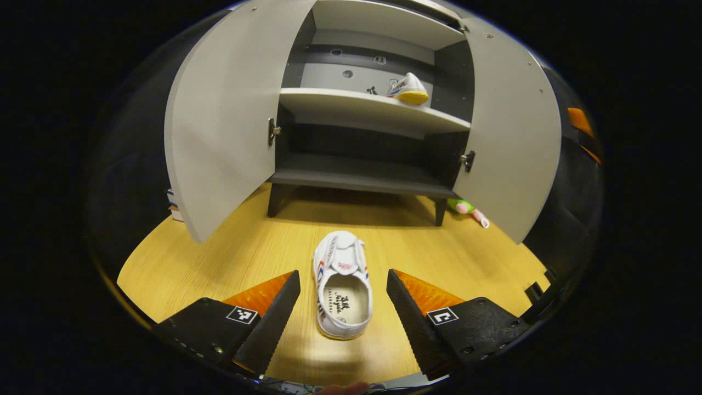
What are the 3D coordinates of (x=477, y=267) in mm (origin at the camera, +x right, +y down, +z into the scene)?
(315, 191, 318)

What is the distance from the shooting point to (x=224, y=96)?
0.14m

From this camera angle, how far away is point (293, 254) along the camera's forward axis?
1.097 ft

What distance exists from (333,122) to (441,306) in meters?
0.61

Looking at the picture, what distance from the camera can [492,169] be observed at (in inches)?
11.32

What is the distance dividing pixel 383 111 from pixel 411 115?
72 mm

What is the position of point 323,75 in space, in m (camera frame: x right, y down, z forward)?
(-0.086, -0.460, 0.435)

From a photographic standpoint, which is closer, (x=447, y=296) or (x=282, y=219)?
(x=447, y=296)

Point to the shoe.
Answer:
(341, 285)

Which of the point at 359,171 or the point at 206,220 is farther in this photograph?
the point at 359,171

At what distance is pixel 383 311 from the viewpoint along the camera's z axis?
22.8 centimetres

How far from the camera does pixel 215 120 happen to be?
0.14 metres

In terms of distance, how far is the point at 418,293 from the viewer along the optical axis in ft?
0.34

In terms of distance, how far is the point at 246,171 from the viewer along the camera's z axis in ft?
0.85

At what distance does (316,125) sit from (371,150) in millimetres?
221

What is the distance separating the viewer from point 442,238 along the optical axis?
425 mm

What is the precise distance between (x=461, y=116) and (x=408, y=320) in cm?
54.5
